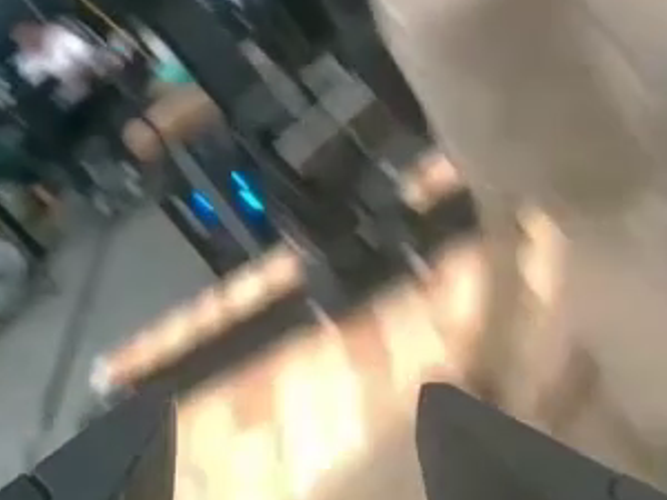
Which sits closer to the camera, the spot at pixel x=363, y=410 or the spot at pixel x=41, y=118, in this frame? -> spot at pixel x=363, y=410
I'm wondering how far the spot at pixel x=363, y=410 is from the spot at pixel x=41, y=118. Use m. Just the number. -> 4.03
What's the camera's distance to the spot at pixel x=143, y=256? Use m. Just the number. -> 3.82
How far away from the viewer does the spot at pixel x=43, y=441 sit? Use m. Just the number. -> 2.79
